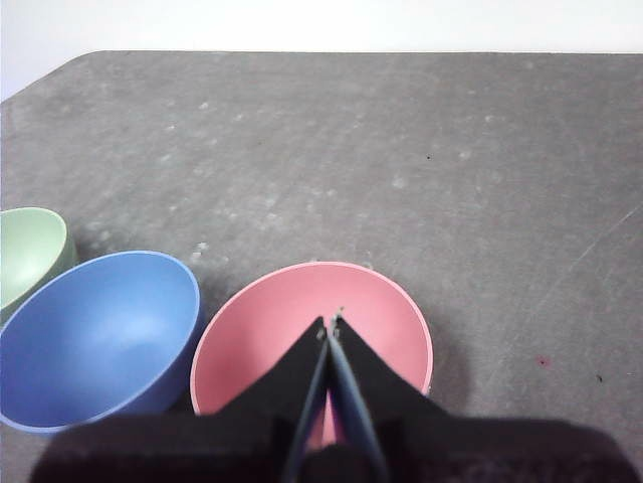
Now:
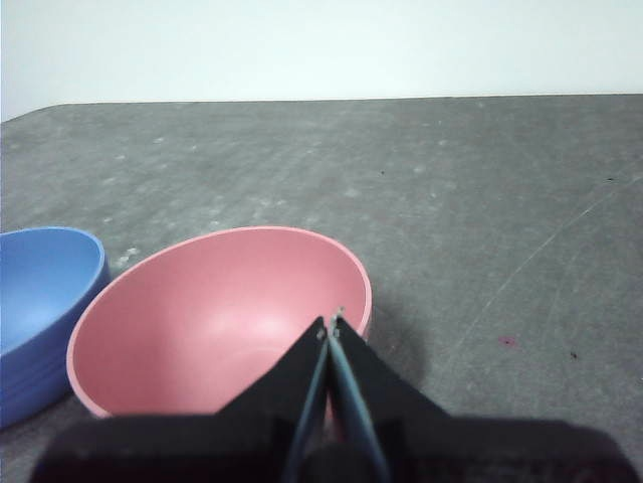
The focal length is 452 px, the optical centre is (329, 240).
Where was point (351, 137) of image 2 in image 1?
[395, 107]
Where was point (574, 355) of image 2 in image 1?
[599, 378]
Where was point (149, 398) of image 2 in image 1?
hidden
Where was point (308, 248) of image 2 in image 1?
[372, 284]
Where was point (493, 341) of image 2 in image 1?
[530, 360]
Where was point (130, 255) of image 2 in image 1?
[201, 250]
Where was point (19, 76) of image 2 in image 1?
[53, 23]
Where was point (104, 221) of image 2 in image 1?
[170, 210]
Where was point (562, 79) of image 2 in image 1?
[618, 37]
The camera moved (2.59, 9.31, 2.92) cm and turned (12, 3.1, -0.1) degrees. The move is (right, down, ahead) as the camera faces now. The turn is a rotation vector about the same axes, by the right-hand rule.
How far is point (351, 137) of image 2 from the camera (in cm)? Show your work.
In image 1: (395, 107)
Lens distortion: small
Without the rotation = (395, 107) rotated by (-12, -3.1, 0.1) degrees = (368, 206)
Shift in y = 206 - 137 = 69 px
Pixels from centre = 206 - 240 = -34 px
Depth = (focal length × move down - pixels from centre × move ahead) / shift = (452 × 9.31 - (-34) × 2.92) / 69 = (4208.12 - (-99.28)) / 69 = 4307.4 / 69 = 62.4 cm
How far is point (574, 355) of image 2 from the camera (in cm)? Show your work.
In image 1: (599, 378)
Lens distortion: small
Without the rotation = (599, 378) rotated by (-12, -3.1, 0.1) degrees = (589, 484)
Shift in y = 484 - 355 = 129 px
Pixels from centre = 484 - 240 = 244 px
Depth = (focal length × move down - pixels from centre × move ahead) / shift = (452 × 9.31 - 244 × 2.92) / 129 = (4208.12 - 712.48) / 129 = 3495.64 / 129 = 27.1 cm
